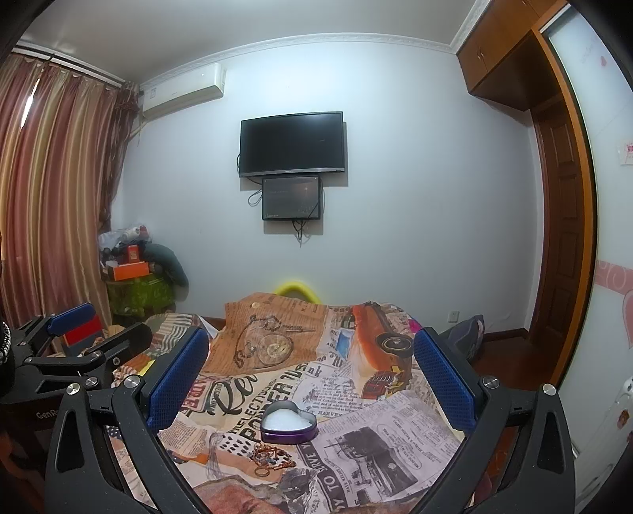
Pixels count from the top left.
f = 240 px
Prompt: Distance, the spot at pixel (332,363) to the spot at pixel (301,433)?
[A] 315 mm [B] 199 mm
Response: A

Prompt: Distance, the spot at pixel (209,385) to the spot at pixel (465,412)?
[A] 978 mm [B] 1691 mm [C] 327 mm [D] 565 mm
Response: D

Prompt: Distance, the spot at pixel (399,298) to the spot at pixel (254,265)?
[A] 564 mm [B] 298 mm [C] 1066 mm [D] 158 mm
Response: C

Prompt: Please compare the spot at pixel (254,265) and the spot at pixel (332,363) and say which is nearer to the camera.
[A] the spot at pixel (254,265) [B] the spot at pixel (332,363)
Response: B

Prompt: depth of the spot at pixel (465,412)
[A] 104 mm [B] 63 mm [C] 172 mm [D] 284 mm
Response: B

